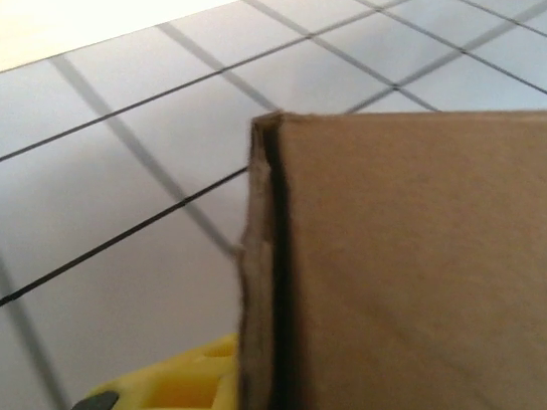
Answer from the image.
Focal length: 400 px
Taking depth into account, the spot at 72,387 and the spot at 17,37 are 10.5 inches apart.
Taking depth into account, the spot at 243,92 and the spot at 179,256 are 6.0 inches apart.
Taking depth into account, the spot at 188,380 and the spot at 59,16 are 13.2 inches apart.
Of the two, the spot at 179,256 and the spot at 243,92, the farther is the spot at 243,92.
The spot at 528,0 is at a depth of 17.9 inches.
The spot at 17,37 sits 11.7 inches from the camera.
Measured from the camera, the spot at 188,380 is 2.8 inches away.
